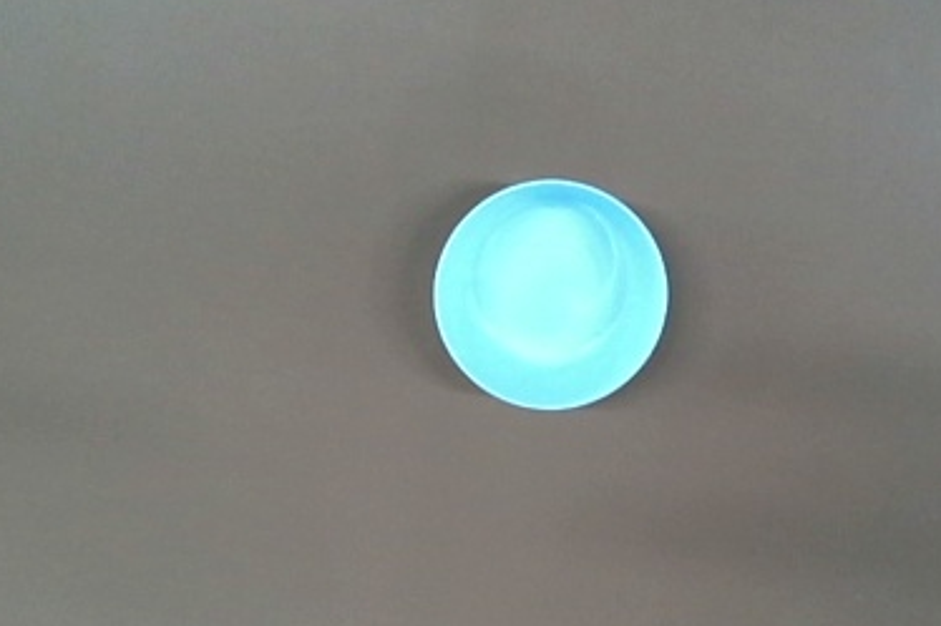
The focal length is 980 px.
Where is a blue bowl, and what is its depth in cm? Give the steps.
Location: (549, 295)
Edge pixels: (468, 377), (634, 212)
Size in pixels = √((634 − 468)² + (377 − 212)²) = 234 px
Real size ≈ 12.1 cm
Depth = focal length × real size ÷ size in pixels = 980 × 12.1 ÷ 234 = 50.7 cm
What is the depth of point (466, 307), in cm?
53.3
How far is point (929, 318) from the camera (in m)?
0.546
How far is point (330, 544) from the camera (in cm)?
59.0
